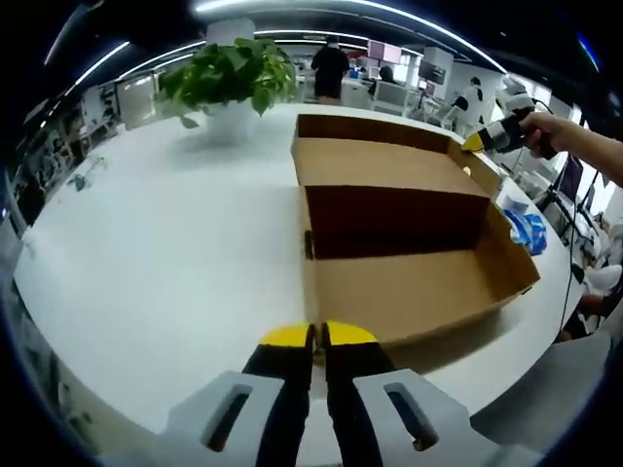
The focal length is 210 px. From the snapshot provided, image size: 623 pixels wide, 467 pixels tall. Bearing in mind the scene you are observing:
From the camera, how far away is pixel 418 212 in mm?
227

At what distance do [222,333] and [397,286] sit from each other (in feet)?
0.645

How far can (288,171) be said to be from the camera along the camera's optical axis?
398 millimetres

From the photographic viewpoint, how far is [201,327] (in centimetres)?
17.6

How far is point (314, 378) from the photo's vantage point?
0.156 meters

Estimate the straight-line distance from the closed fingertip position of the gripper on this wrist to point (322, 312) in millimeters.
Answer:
73

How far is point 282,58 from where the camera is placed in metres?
0.410

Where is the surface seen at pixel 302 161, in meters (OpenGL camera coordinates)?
(-0.021, 0.086, -0.239)

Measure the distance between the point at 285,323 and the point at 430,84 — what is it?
4.210 meters

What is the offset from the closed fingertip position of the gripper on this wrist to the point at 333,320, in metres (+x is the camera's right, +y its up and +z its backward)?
(0.016, -0.035, -0.061)

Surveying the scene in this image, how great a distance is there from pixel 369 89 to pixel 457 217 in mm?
2760

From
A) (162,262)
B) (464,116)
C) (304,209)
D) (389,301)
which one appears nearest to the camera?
(304,209)

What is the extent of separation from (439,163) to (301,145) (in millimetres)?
222

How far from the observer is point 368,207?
0.216 metres

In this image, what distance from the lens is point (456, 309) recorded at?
0.191 meters

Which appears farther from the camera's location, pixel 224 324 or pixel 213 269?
pixel 213 269

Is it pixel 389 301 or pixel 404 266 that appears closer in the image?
pixel 389 301

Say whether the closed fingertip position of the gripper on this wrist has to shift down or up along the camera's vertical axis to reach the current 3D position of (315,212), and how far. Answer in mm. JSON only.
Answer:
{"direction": "up", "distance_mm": 71}

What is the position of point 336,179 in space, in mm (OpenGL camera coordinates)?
(18, 56, -213)

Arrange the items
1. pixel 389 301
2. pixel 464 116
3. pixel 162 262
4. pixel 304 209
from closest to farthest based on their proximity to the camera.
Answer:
pixel 304 209
pixel 389 301
pixel 162 262
pixel 464 116

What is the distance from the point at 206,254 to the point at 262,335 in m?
0.132

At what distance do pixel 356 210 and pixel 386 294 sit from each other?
97mm

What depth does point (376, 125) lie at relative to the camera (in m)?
0.300

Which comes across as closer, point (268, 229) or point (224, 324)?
point (224, 324)

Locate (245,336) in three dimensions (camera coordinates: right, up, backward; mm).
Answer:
(-74, -105, -179)

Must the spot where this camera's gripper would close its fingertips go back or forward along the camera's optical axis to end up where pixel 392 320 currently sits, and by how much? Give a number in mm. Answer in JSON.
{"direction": "forward", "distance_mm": 61}

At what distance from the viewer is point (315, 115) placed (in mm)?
279
